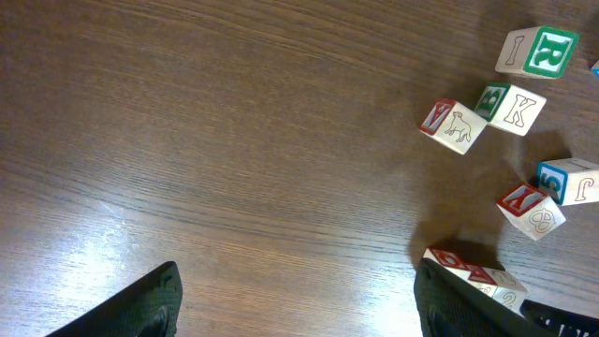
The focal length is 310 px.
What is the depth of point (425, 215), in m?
0.279
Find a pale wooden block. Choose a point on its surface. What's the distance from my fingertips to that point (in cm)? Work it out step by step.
Where the fingertips would meet: at (298, 276), depth ≈ 9.5 cm
Pale wooden block: at (454, 125), depth ≈ 22.2 cm
Ahead = object depth - fingertip depth = 22.2 - 9.5 = 12.7 cm
Right of the fingertips ≈ 11.3 cm
Down from the fingertips ≈ -6.5 cm
Total distance = sqrt(ahead^2 + right^2 + down^2) = sqrt(12.7^2 + 11.3^2 + (-6.5)^2) = 18.2 cm
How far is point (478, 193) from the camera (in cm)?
27.3
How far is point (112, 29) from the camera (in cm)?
22.3
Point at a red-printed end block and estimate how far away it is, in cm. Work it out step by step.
Pixel: (444, 106)
Edges: (425, 132), (448, 99)
Size in pixels = sqrt((448 - 425)^2 + (132 - 99)^2) = 40 px
True size ≈ 2.9 cm
Depth = focal length * true size / size in pixels = 310 * 2.9 / 40 = 22.5 cm
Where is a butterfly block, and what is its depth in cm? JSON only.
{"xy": [529, 209], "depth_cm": 24.5}
